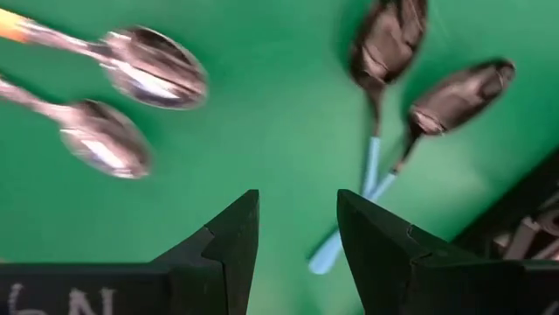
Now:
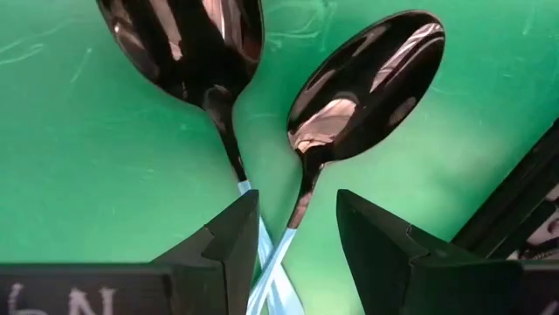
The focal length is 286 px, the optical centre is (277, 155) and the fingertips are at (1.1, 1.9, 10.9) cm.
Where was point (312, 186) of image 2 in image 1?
[411, 148]
